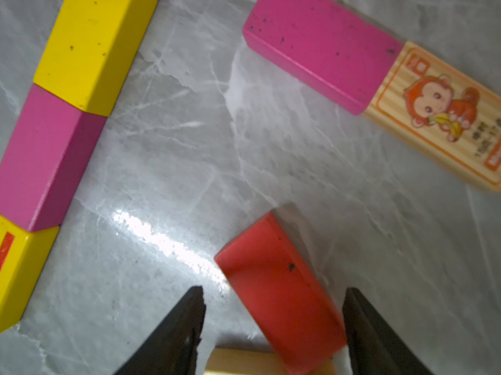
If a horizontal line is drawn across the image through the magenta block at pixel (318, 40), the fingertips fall below it.
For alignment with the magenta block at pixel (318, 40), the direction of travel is right.
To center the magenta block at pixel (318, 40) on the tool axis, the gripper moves 17 mm right and 90 mm up.
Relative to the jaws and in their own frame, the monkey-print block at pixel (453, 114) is 69 mm right, 66 mm up and 27 mm forward.
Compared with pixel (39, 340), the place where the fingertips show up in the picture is higher.
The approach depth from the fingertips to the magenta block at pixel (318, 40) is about 43 mm.
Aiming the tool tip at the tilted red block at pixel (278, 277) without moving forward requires 1 mm right and 8 mm up.
